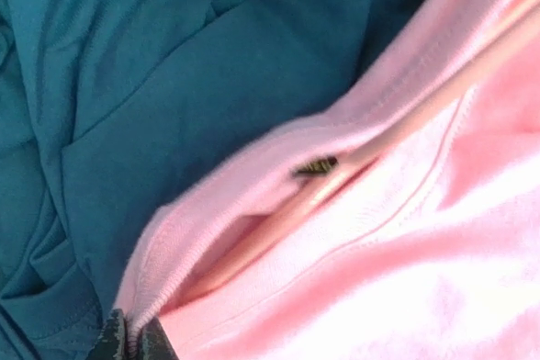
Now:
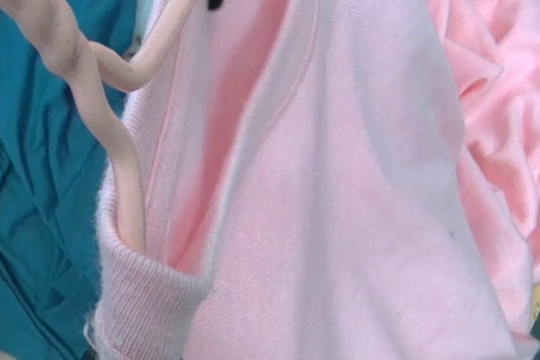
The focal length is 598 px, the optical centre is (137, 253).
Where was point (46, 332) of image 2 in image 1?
[6, 328]
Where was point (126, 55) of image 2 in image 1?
out of view
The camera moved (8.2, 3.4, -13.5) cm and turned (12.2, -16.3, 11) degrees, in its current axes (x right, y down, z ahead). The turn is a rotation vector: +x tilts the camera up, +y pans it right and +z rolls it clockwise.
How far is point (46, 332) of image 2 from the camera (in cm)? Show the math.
Match in image 1: (6, 328)
Lens distortion: small
Corrected for the turn = (6, 328) rotated by (-12.2, 16.3, -11) degrees = (205, 469)
Shift in x = 205 - 46 = 159 px
Pixels from centre = 205 - 137 = 68 px
Depth = (focal length × move right - pixels from centre × move ahead) / shift = (598 × 8.2 - 68 × (-13.5)) / 159 = (4903.6 - (-918)) / 159 = 5821.6 / 159 = 36.6 cm
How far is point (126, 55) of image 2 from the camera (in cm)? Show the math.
Match in image 1: out of view, so can't triangulate
Estimated depth ≈ 32.9 cm
